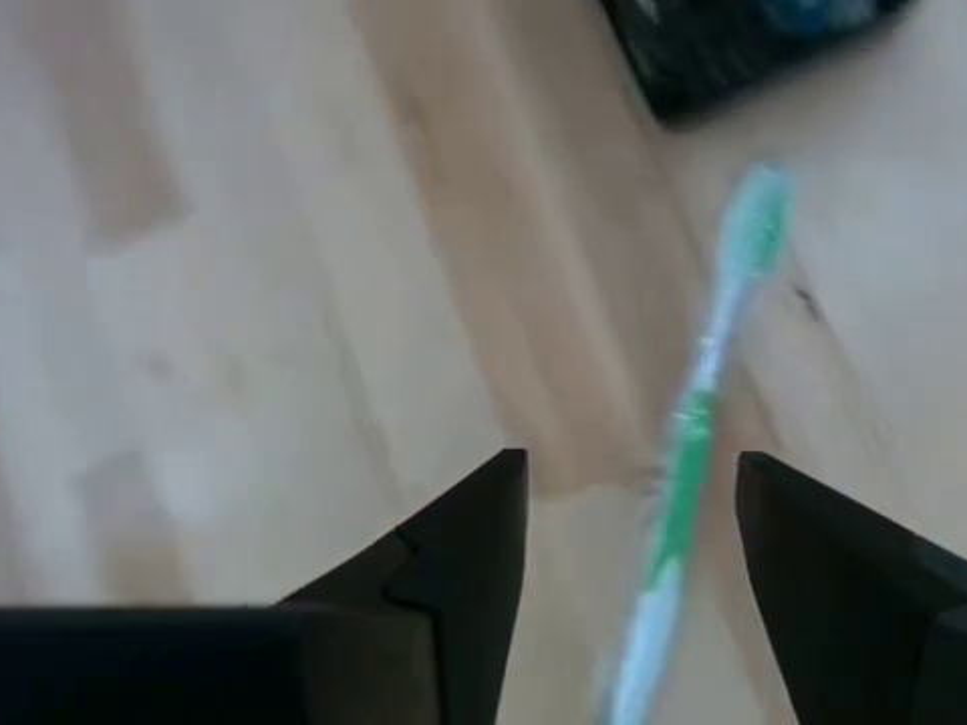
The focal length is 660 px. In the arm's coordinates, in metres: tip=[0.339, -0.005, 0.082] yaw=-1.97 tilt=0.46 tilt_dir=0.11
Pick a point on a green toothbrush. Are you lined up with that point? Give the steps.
Green toothbrush: pixel (702, 431)
Where the gripper would land: (676, 436)
Offset right in the picture: about 0.007 m
Offset up in the picture: about 0.001 m
Picture right, in the arm's axes = (cos(yaw), sin(yaw)) = (cos(-1.97), sin(-1.97)) = (-0.389, -0.921)
Picture up, in the arm's axes = (-sin(yaw), cos(yaw)) = (0.921, -0.389)
Move = offset right * picture right + offset up * picture up = 0.007 * (-0.389, -0.921) + 0.001 * (0.921, -0.389) = (-0.002, -0.007) m
New position = tip + move = (0.339, -0.005) + (-0.002, -0.007) = (0.337, -0.012) m
Distance to move = sqrt((-0.002)^2 + (-0.007)^2) = 0.007 m
Lined up (within 0.02 m)? 0.007 < 0.02, so yes
